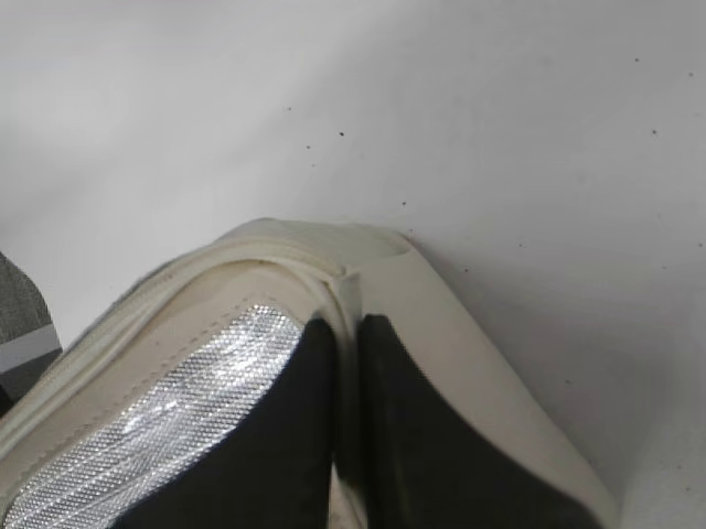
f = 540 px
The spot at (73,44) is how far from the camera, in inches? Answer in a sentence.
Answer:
The distance between the lens and the spot at (73,44) is 13.0 in.
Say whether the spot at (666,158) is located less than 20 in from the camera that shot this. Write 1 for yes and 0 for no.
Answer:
1
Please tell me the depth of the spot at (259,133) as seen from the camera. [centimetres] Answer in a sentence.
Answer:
The camera is separated from the spot at (259,133) by 28.4 cm.
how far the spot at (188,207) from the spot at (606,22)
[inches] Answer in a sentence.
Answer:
From the spot at (188,207) to the spot at (606,22) it is 8.7 in.
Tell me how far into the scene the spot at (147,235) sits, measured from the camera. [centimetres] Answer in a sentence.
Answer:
The z-distance from the camera to the spot at (147,235) is 31.3 cm.
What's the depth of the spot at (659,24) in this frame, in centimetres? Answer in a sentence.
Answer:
The spot at (659,24) lies at roughly 21.7 cm from the camera.
